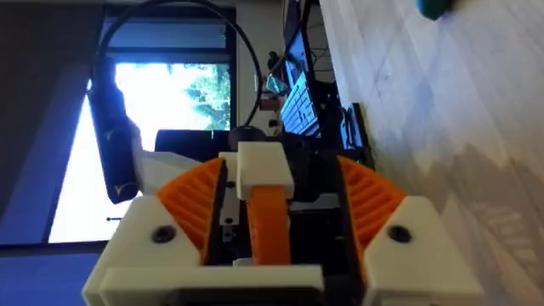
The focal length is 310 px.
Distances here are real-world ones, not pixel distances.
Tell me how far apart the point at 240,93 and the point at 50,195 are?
6.093 feet

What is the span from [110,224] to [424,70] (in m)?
2.736

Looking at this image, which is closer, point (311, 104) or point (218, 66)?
point (311, 104)

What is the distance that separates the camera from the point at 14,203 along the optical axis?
2.457m

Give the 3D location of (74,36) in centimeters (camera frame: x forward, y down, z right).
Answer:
(313.8, -113.0, -203.7)

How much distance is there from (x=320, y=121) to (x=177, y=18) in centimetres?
322.0

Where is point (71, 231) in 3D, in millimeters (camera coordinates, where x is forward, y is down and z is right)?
(2438, 654, -1603)

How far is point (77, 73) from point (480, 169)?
352.2 cm

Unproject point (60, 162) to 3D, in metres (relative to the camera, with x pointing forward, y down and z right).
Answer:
(2.637, 0.121, -1.827)

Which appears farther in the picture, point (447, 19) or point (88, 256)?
point (88, 256)

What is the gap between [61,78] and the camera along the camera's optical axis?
2.946m

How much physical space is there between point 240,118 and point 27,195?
1.875 m

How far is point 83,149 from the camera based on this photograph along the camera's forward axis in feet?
8.912

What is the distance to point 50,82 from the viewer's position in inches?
114.56

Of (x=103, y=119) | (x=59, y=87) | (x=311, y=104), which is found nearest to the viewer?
(x=103, y=119)

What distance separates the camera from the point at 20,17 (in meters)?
3.136

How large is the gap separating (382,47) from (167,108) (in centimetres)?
313.4

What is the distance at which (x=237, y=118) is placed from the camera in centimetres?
310.4

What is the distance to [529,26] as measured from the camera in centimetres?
19.1

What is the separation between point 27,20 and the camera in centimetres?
313.3

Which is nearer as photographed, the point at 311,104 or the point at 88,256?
the point at 311,104

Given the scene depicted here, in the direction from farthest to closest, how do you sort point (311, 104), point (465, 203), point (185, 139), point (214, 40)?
point (214, 40)
point (311, 104)
point (185, 139)
point (465, 203)

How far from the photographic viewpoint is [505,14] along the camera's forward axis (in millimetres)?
209
